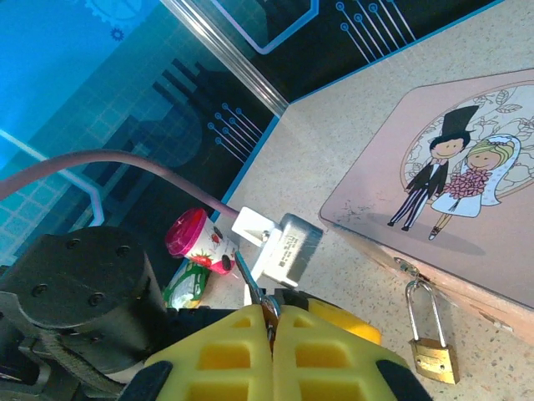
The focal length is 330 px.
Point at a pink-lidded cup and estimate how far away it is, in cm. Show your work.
Pixel: (193, 238)
Opposite edges: (177, 220), (224, 274)
Size in the image = sqrt((224 - 177)^2 + (274 - 220)^2) = 72 px
Real size: about 12.7 cm
Depth = focal length * real size / size in the image = 330 * 12.7 / 72 = 58.2 cm
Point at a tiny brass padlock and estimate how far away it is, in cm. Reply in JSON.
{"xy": [435, 357], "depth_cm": 23.7}
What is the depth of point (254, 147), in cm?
94.0
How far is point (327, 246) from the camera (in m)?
0.431
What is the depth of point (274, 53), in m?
0.833
